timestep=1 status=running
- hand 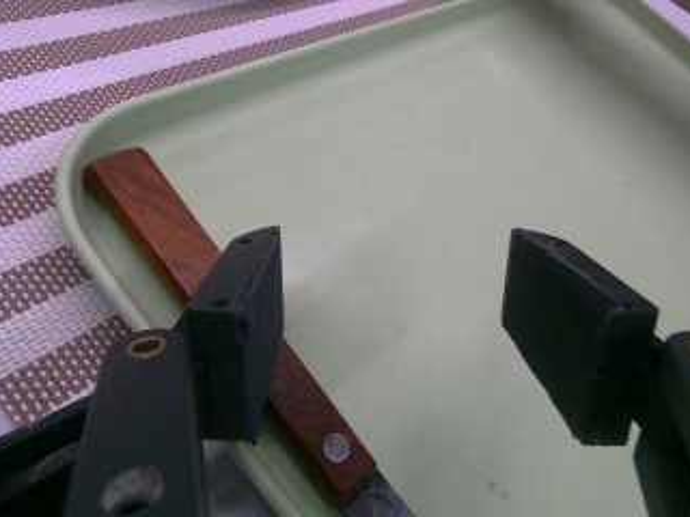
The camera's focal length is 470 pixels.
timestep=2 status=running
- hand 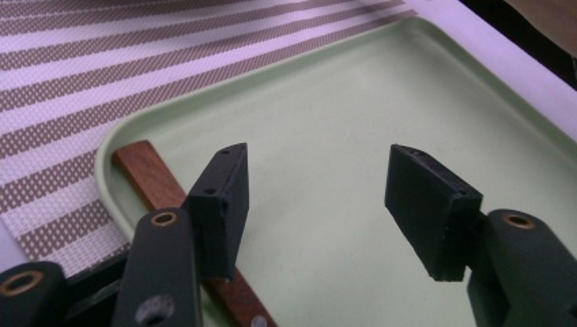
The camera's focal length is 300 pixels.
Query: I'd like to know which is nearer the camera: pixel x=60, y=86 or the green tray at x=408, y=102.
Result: Pixel x=60, y=86
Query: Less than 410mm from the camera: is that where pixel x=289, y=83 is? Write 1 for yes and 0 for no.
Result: 1
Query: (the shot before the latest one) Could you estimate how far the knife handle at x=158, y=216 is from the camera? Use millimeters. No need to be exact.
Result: ~113mm
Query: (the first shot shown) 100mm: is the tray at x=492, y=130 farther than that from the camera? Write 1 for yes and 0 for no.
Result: 1
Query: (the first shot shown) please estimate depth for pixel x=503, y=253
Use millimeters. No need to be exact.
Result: ~165mm
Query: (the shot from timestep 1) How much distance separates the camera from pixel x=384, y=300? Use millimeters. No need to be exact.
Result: ~137mm
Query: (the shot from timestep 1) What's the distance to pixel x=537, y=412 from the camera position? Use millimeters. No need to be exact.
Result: ~136mm
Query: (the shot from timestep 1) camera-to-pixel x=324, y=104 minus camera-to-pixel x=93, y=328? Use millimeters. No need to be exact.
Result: ~63mm
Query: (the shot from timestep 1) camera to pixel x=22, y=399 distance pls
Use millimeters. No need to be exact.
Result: ~97mm
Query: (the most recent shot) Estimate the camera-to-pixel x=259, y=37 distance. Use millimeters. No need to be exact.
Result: ~226mm
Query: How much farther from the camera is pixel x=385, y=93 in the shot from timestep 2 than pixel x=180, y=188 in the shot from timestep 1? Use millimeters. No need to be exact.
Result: 112mm
